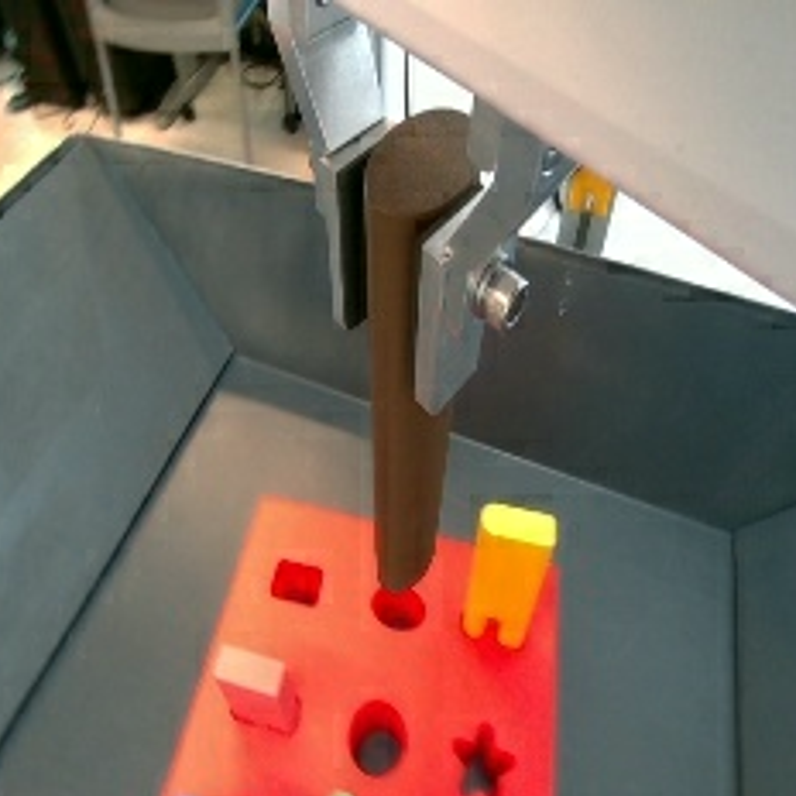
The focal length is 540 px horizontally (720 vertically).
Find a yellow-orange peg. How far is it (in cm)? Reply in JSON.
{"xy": [512, 547], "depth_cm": 29.3}
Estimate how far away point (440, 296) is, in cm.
12.4
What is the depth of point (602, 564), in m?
0.44
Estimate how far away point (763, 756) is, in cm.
35.4
